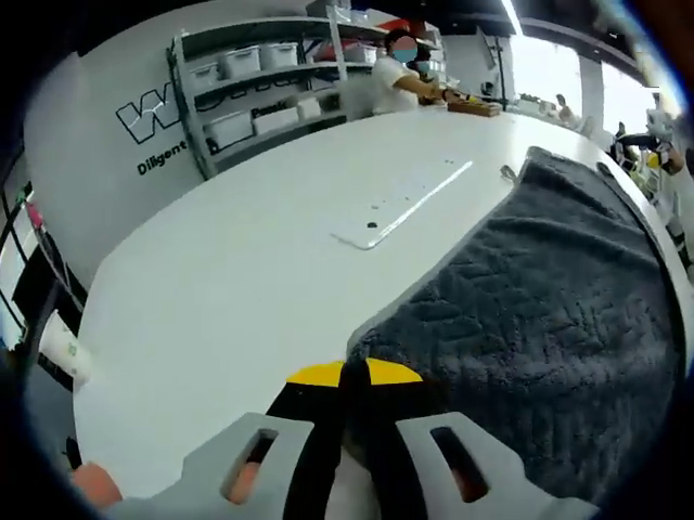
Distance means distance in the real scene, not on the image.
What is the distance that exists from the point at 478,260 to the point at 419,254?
0.170 feet

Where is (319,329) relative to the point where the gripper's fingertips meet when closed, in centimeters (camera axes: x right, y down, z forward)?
(-1.9, -0.3, 2.4)

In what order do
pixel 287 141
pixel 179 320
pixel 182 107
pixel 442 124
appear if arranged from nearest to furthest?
pixel 179 320
pixel 442 124
pixel 182 107
pixel 287 141

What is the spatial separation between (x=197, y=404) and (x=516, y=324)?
216 mm

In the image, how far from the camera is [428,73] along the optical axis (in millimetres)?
1365

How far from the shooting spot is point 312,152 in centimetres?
52.2

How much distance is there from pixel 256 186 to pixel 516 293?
1.419ft

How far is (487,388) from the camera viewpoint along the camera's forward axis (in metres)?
0.088

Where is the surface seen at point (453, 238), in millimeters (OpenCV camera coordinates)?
(93, -19, 195)

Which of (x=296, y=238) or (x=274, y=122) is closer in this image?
(x=296, y=238)

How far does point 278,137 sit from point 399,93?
150.5cm

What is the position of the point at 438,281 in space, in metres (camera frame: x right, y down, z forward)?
(0.059, 0.015, 0.149)

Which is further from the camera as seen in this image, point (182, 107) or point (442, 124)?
point (182, 107)

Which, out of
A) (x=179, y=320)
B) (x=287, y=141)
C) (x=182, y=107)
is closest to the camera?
(x=179, y=320)

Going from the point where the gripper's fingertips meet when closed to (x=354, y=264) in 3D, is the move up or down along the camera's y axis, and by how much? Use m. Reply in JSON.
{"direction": "up", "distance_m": 0.046}

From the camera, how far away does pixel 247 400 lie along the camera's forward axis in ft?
0.372

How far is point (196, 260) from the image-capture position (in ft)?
0.798

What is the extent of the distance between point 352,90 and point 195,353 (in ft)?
5.532

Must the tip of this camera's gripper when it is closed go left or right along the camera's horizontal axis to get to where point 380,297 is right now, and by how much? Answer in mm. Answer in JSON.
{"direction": "right", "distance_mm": 23}

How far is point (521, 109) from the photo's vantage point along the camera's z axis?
189.9 centimetres

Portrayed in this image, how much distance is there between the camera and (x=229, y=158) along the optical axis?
1.858 m

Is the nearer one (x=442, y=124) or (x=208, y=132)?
(x=442, y=124)

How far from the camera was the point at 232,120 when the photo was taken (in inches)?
58.54

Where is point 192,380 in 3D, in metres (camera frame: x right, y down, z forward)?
(-0.119, 0.091, 0.123)

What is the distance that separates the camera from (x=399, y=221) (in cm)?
22.8

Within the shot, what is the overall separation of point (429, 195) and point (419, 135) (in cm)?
36.5

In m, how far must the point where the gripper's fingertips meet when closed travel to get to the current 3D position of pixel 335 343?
0.016
